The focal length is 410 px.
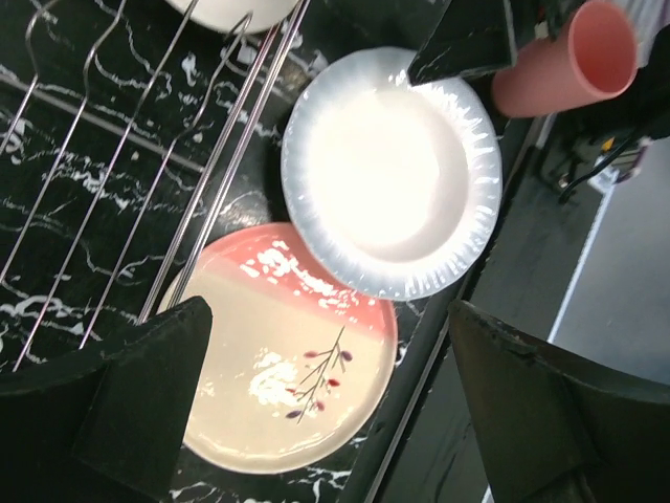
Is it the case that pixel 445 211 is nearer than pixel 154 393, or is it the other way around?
pixel 154 393

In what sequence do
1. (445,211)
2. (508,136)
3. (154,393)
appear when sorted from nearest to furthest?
(154,393) → (445,211) → (508,136)

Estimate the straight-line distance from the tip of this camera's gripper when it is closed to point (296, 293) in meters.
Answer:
0.201

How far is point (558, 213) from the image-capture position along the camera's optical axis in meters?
0.457

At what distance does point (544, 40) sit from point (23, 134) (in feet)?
1.335

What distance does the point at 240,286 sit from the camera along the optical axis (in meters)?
0.329

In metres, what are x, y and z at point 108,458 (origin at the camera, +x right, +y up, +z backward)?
(-0.046, -0.041, -0.081)

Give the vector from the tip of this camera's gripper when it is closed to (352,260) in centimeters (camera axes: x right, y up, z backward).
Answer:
(1.5, 1.5, -18.1)

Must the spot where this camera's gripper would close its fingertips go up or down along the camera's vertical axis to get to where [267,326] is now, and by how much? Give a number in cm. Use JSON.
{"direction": "down", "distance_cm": 4.0}

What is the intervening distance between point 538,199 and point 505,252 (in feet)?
0.238

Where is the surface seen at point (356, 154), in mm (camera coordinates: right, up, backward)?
(17, 85, -345)

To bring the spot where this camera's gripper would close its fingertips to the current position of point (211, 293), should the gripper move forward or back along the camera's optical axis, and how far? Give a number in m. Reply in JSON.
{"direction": "forward", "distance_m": 0.172}

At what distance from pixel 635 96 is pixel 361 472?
43.7 centimetres

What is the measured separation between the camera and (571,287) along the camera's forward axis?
1.533ft

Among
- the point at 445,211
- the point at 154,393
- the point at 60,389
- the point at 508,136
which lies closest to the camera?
the point at 60,389

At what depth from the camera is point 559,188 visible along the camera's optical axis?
451 mm

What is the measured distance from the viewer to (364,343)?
37.3 cm

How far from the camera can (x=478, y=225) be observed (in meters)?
0.376

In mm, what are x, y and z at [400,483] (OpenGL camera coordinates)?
(63, -225, -400)

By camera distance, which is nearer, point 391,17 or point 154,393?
point 154,393

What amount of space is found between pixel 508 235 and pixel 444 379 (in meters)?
0.167

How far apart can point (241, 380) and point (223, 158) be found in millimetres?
181

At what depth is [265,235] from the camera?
335 millimetres

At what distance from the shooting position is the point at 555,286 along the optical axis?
1.504 feet

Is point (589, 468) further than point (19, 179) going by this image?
No

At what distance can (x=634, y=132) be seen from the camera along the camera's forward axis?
1.304 ft

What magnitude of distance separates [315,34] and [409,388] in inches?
13.50
